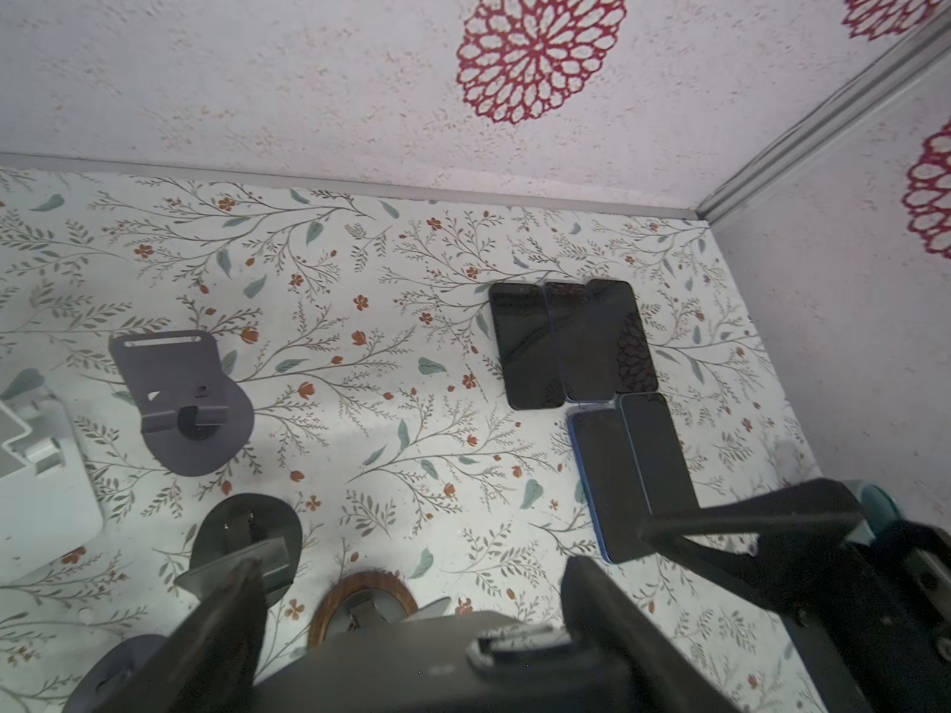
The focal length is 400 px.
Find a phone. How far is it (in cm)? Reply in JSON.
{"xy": [529, 367], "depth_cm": 44.1}
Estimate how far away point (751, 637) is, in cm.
41.5
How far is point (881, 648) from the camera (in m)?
0.15
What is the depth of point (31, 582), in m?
0.28
